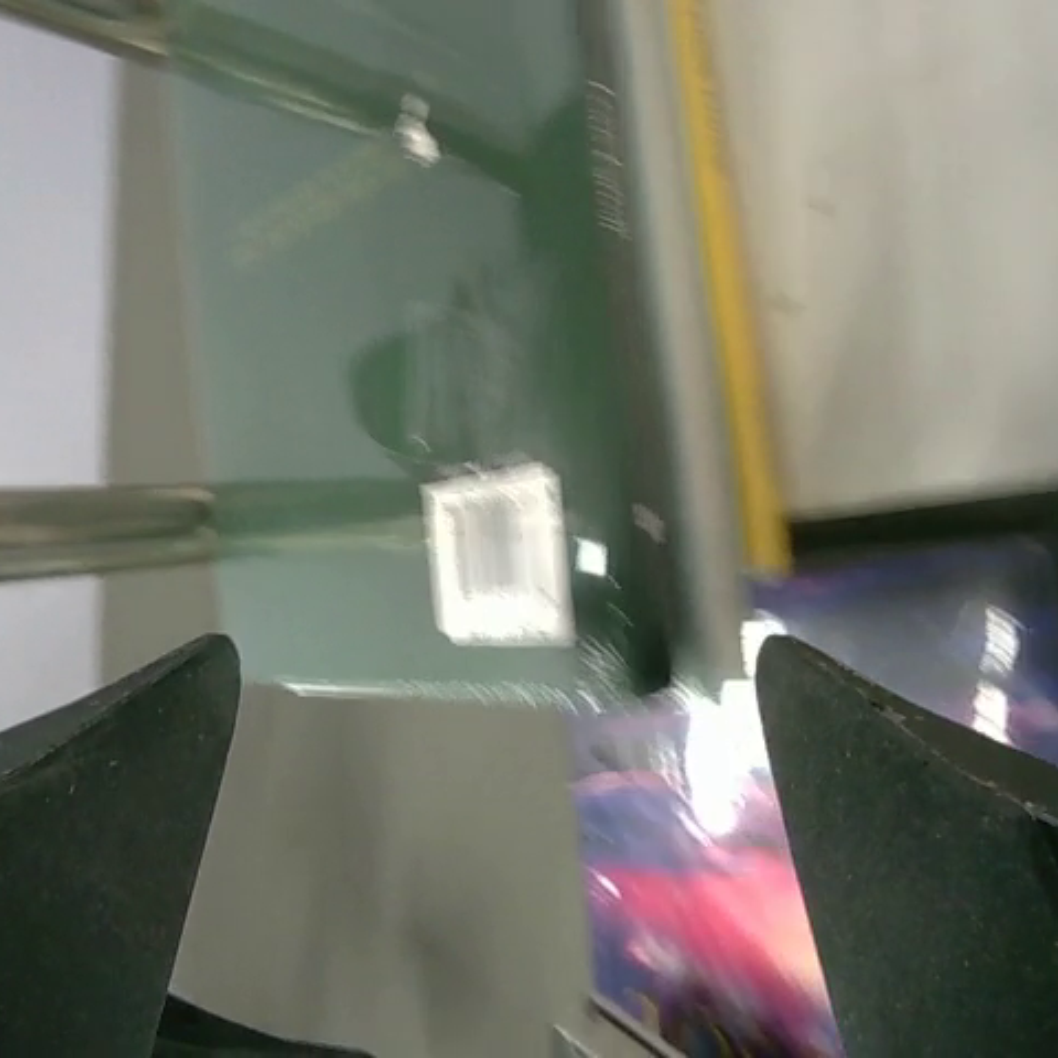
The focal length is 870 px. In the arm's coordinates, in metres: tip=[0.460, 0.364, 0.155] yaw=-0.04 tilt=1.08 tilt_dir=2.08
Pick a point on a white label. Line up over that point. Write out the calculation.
White label: pixel (501, 554)
Spot straight below the gripper: (559, 644)
Offset right in the picture ≈ -0.014 m
Offset up in the picture ≈ 0.016 m
Picture right, in the arm's axes = (cos(yaw), sin(yaw)) = (cos(-0.04), sin(-0.04)) = (0.999, -0.040)
Picture up, in the arm's axes = (-sin(yaw), cos(yaw)) = (0.040, 0.999)
Move = offset right × picture right + offset up × picture up = -0.014 × (0.999, -0.040) + 0.016 × (0.040, 0.999) = (-0.013, 0.017) m
Goal = tip + move = (0.460, 0.364) + (-0.013, 0.017) = (0.447, 0.381) m
Distance to move = √((-0.013)² + 0.017²) = 0.021 m
Already lined up (within 0.02 m)? 0.021 ≥ 0.02, so no
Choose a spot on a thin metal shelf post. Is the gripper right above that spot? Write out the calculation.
Thin metal shelf post: pixel (14, 541)
Spot straight below the gripper: (559, 644)
Offset right in the picture ≈ -0.139 m
Offset up in the picture ≈ 0.016 m
Picture right, in the arm's axes = (cos(yaw), sin(yaw)) = (cos(-0.04), sin(-0.04)) = (0.999, -0.040)
Picture up, in the arm's axes = (-sin(yaw), cos(yaw)) = (0.040, 0.999)
Move = offset right × picture right + offset up × picture up = -0.139 × (0.999, -0.040) + 0.016 × (0.040, 0.999) = (-0.138, 0.022) m
Goal = tip + move = (0.460, 0.364) + (-0.138, 0.022) = (0.322, 0.386) m
Distance to move = √((-0.138)² + 0.022²) = 0.140 m
Lined up (within 0.02 m)? 0.140 ≥ 0.02, so no
